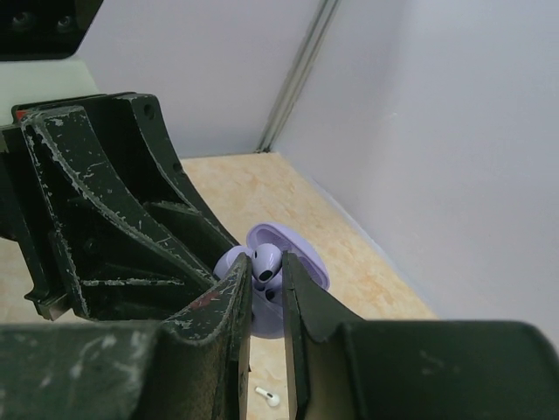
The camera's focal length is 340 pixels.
point (147,129) → point (297,208) length (cm)	60.6
depth of point (86,273) (cm)	15.6
point (288,110) camera distance (cm)	89.3
distance camera to point (154,400) (cm)	3.2
point (53,173) depth value (cm)	13.5
far object point (297,208) vs point (147,367)	point (297,208)
